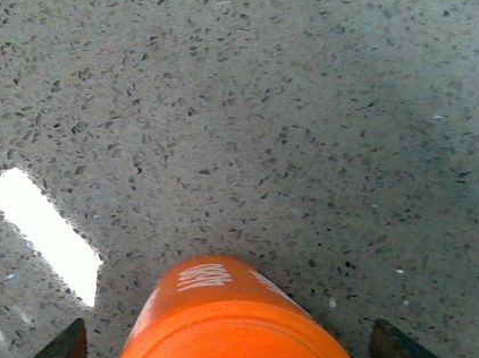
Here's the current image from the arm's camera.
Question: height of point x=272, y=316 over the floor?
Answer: Roughly 78 millimeters

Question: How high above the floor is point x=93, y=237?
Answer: Roughly 0 millimeters

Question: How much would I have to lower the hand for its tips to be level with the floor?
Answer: Roughly 49 millimeters

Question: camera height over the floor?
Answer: Roughly 149 millimeters

